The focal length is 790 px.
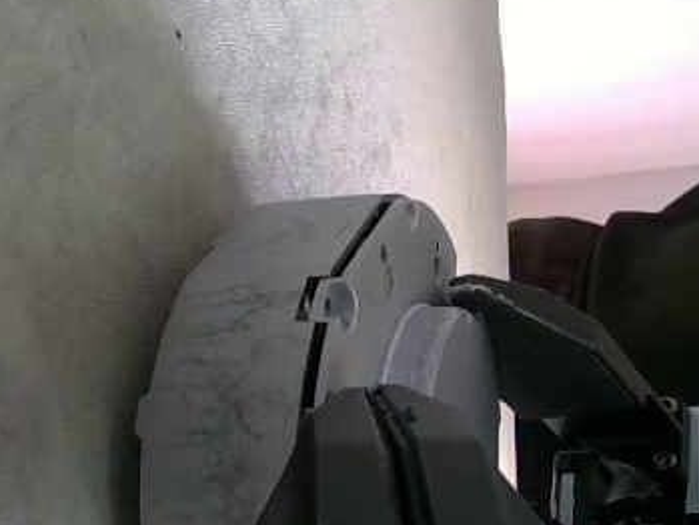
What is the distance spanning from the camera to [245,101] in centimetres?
17.0

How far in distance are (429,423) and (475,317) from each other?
81 mm

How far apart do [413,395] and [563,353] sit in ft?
0.267

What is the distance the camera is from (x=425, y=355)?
13.2 centimetres

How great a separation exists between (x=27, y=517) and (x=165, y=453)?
21mm

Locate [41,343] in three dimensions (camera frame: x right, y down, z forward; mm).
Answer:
(-43, 11, 105)

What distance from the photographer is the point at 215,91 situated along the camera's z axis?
0.513 feet

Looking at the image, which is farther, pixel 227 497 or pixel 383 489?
pixel 227 497

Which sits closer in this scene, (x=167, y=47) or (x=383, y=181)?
(x=167, y=47)

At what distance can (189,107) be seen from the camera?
14.5 cm

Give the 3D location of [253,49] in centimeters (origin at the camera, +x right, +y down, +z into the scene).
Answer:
(-2.1, -4.6, 17.5)

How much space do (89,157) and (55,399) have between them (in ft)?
0.120

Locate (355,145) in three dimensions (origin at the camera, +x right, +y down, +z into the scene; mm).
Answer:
(1, -35, 242)

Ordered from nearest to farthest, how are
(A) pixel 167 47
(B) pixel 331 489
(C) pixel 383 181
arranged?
(B) pixel 331 489 < (A) pixel 167 47 < (C) pixel 383 181

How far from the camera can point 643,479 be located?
184 mm

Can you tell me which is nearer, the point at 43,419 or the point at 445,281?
the point at 43,419

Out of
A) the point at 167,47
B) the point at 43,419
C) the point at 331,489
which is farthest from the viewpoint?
the point at 167,47

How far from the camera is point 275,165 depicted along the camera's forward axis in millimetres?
183

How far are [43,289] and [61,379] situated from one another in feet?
0.043

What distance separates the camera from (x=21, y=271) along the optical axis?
10.3 centimetres

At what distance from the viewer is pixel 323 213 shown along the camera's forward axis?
0.134 m

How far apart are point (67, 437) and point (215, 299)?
30mm

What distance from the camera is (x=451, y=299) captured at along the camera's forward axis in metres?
0.161
